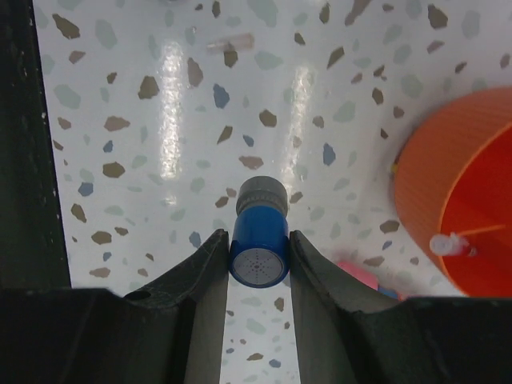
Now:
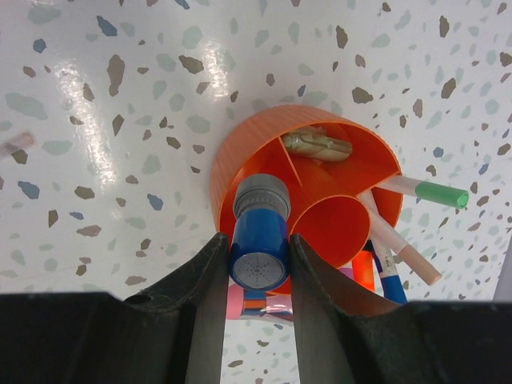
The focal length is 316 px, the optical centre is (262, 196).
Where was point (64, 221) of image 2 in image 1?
[234, 142]
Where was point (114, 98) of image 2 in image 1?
[346, 28]
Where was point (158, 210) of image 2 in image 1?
[327, 164]
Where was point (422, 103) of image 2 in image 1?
out of view
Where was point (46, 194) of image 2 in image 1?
[232, 107]
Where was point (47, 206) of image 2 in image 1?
[227, 120]
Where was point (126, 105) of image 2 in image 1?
[353, 40]
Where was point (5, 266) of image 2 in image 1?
[157, 169]
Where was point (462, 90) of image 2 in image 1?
out of view
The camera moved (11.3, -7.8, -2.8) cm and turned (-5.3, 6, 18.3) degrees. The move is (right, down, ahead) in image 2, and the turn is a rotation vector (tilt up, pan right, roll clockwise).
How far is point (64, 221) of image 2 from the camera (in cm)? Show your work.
Same point in image 1: (234, 142)
Lens distortion: small
With the camera's turn undone = (234, 142) rotated by (5.3, -6, -18.3) degrees = (179, 128)
Disparity in x = 179 − 64 = 115 px
Pixels from centre = 179 − 262 = -83 px
Depth = (focal length × move right − pixels from centre × move ahead) ÷ disparity = (316 × 11.3 − (-83) × (-2.8)) ÷ 115 = (3570.8 − 232.4) ÷ 115 = 3338.4 ÷ 115 = 29.0 cm
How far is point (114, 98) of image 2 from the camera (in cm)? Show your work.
Same point in image 1: (346, 28)
Lens distortion: small
With the camera's turn undone = (346, 28) rotated by (5.3, -6, -18.3) degrees = (252, -22)
Disparity in x = 252 − 114 = 138 px
Pixels from centre = 252 − 262 = -10 px
Depth = (focal length × move right − pixels from centre × move ahead) ÷ disparity = (316 × 11.3 − (-10) × (-2.8)) ÷ 138 = (3570.8 − 28) ÷ 138 = 3542.8 ÷ 138 = 25.7 cm
